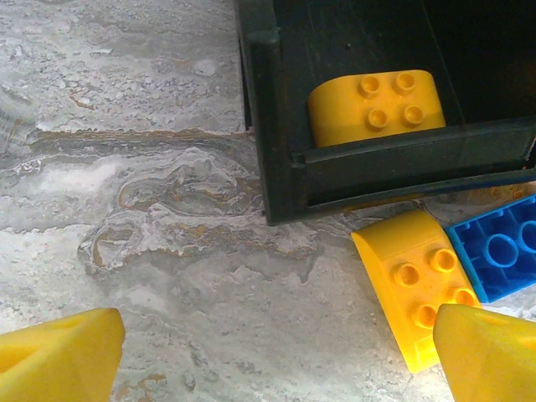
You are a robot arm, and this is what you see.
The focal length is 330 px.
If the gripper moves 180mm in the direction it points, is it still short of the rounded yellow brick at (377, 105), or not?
No.
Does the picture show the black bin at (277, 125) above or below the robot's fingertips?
Above.
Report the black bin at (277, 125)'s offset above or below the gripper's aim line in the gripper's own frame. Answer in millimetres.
Up by 49mm.
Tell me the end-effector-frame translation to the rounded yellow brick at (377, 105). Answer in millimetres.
Right by 44mm, then up by 48mm, then forward by 79mm.
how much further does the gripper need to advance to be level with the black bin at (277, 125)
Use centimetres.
Approximately 3.3cm.
